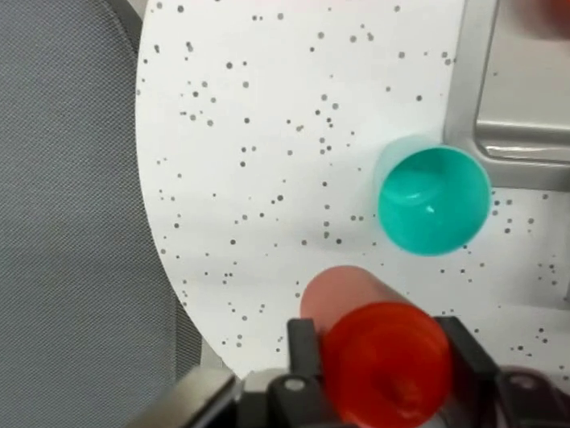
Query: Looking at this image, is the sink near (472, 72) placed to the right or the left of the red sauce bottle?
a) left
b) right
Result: b
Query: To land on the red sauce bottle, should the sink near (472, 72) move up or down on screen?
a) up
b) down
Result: b
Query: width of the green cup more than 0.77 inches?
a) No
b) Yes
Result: b
